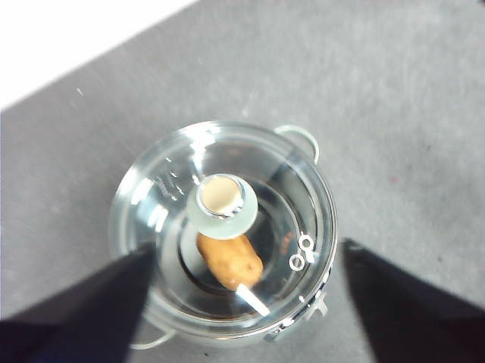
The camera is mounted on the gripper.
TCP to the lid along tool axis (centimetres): 18.9
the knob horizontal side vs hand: left
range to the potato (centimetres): 39.5
